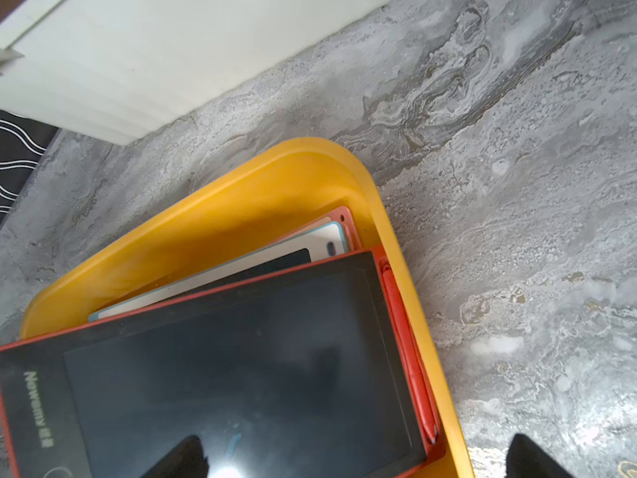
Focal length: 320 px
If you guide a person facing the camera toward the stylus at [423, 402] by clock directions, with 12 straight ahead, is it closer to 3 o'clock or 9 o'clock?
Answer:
9 o'clock
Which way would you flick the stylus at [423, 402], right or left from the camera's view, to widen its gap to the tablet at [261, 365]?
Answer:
right
